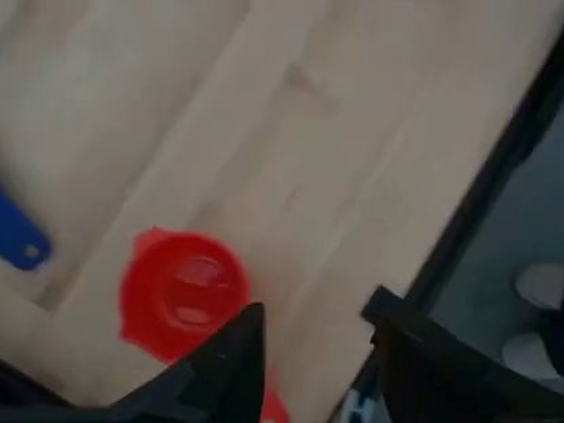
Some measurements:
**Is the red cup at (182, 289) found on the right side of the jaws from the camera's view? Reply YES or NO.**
NO

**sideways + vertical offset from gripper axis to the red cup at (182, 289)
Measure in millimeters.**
79 millimeters left / 70 millimeters down.

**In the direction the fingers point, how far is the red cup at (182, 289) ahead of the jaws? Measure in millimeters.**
172 millimeters forward.

